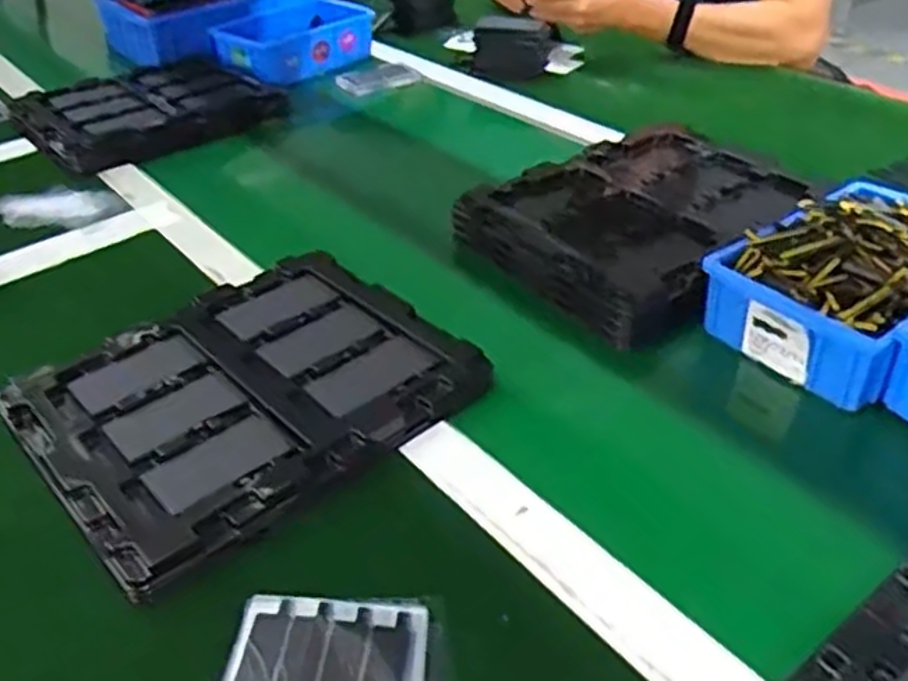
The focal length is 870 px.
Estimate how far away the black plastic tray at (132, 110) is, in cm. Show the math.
Edges: (37, 148), (282, 91)
Real size: about 30.8 cm
Apparent size = sqrt((282 - 37)^2 + (148 - 91)^2) = 252 px
Depth = focal length * real size / apparent size = 870 * 30.8 / 252 = 106.3 cm
